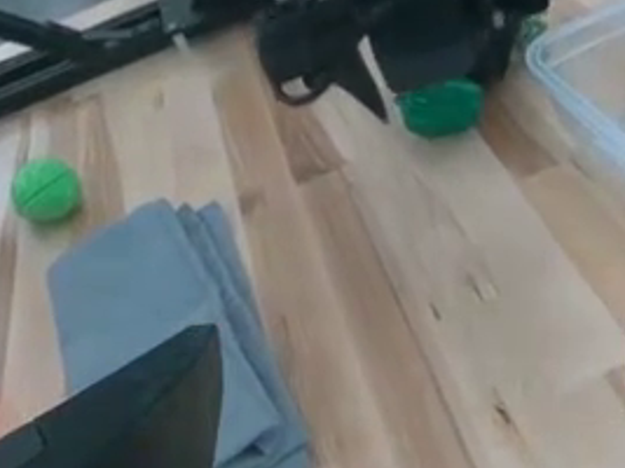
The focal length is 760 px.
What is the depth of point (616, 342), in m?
0.382
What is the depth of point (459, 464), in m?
0.360
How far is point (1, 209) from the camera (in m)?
0.637
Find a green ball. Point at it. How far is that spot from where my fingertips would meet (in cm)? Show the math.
Where the fingertips would meet: at (431, 347), depth ≈ 10.9 cm
Green ball: at (50, 188), depth ≈ 57.9 cm
Ahead = object depth − fingertip depth = 57.9 − 10.9 = 47.0 cm
Right of the fingertips ≈ -24.5 cm
Down from the fingertips ≈ -4.1 cm
Distance = √(ahead² + right² + down²) = √(47.0² + (-24.5)² + (-4.1)²) = 53.2 cm
